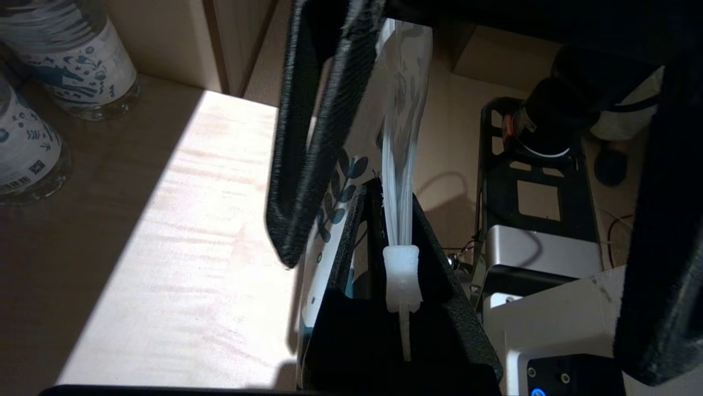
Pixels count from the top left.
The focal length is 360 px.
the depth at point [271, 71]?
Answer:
140.6 centimetres.
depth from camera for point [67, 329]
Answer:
24.4 centimetres.
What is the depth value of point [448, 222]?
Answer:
123.4 centimetres.
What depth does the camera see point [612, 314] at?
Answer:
23.1 centimetres.
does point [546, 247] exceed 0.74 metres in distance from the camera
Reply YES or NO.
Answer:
NO.
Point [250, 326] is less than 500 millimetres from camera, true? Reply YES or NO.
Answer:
YES.
